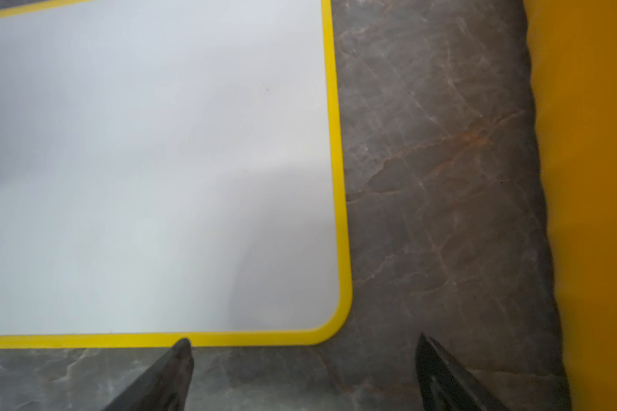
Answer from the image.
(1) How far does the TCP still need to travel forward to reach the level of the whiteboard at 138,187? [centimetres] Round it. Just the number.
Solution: 7
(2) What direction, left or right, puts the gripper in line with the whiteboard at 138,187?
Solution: left
